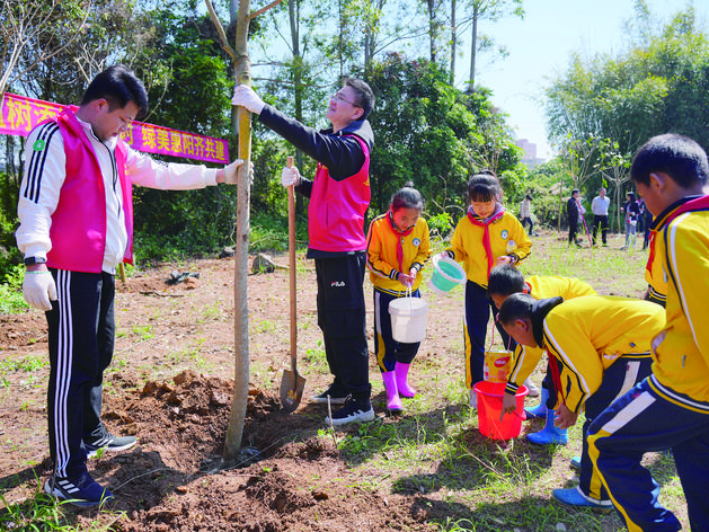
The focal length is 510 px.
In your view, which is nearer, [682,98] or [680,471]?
[680,471]

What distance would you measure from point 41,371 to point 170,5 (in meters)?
11.7

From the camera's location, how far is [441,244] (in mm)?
11332

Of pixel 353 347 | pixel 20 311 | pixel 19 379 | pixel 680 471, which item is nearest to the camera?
pixel 680 471

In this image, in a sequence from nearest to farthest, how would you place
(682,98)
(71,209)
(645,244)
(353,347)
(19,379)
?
(71,209), (353,347), (19,379), (645,244), (682,98)

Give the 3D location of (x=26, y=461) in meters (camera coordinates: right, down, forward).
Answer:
(-1.77, 1.06, 2.77)

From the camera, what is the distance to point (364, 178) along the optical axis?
3.30m

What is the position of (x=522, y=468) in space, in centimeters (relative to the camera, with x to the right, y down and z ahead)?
(93, 112, 281)

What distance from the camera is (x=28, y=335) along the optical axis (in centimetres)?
534

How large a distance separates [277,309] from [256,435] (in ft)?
10.9

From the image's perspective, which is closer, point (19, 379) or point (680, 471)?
point (680, 471)

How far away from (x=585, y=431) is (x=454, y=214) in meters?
13.1

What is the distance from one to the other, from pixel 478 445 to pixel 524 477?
381 mm

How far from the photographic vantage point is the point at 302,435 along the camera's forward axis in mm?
3130

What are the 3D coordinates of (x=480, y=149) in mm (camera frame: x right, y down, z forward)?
(3891, -3595, 15586)

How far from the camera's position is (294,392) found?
11.2 feet

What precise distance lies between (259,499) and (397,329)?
1.35 meters

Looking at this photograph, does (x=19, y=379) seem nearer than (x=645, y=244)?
Yes

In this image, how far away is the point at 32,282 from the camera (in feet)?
6.91

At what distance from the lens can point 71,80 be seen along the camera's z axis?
9.81 metres

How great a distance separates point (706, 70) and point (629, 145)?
3.92m

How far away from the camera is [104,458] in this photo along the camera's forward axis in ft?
9.13

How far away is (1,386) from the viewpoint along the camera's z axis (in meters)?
3.93
